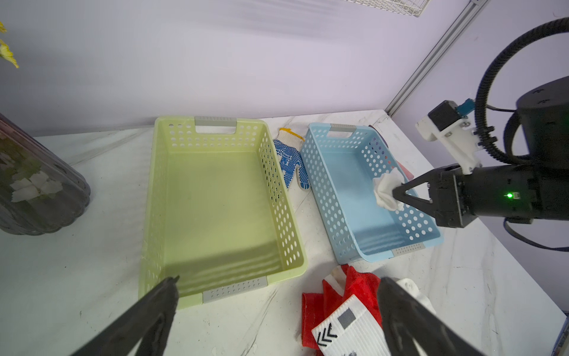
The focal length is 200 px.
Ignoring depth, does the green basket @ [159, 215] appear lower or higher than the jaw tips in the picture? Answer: Higher
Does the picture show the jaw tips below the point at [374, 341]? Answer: No
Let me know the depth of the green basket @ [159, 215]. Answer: 30.9 centimeters
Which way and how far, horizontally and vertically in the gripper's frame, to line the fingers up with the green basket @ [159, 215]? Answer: Left by 18.6 centimeters, then down by 10.4 centimeters
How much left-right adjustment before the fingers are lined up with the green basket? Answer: Left by 18.6 centimeters
